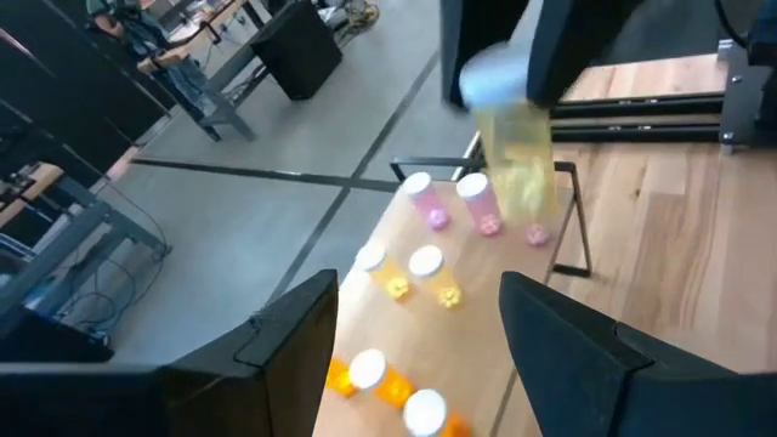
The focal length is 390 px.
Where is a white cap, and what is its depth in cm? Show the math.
Position in the image: (425, 414)
Edges: (403, 413), (446, 413)
Size in the image = 446 − 403 = 43 px
True size ≈ 2.7 cm
Depth = focal length × true size ÷ size in the image = 390 × 2.7 ÷ 43 = 24.5 cm
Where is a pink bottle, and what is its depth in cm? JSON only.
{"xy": [417, 187], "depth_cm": 36.7}
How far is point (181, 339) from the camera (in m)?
2.121
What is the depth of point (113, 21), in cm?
312.2
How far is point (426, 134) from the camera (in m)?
2.293
